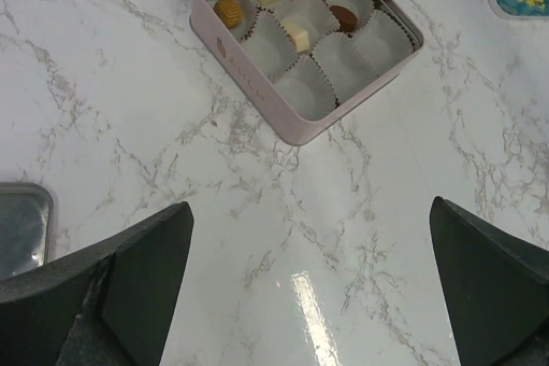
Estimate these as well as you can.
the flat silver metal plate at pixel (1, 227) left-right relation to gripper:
left
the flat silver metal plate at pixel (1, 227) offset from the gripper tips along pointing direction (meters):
0.082
